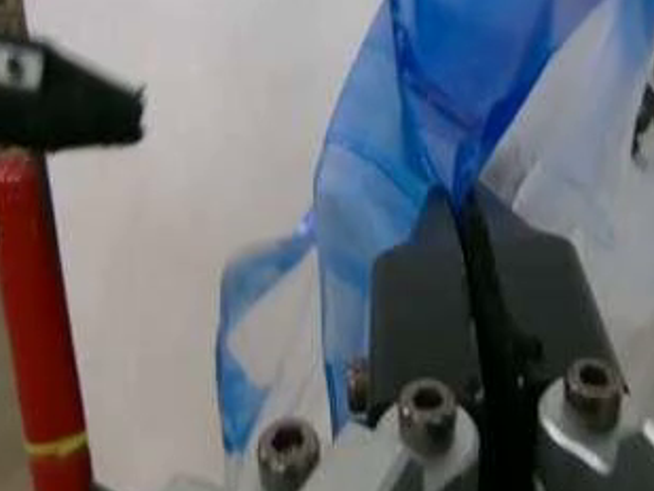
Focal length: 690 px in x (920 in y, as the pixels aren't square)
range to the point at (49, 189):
103 cm
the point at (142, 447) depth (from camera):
95 cm
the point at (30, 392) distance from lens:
108 cm
